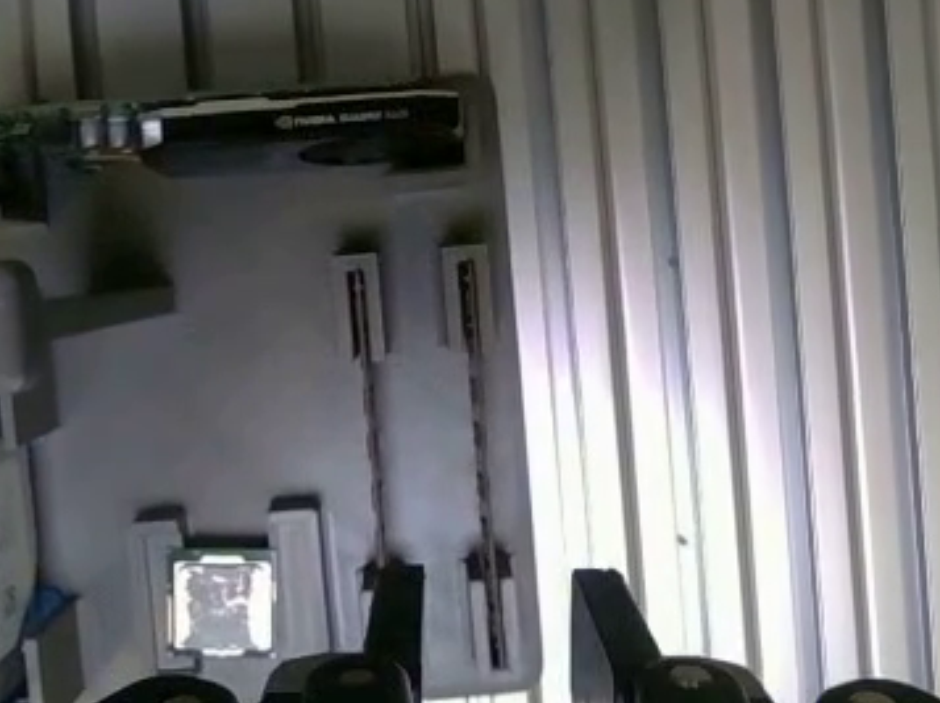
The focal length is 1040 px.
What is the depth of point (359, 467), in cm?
36.0
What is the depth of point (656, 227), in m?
0.36
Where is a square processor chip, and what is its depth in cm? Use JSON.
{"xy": [219, 604], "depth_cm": 35.1}
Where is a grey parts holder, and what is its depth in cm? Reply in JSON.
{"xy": [246, 401], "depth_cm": 35.9}
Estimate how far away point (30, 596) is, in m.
0.35
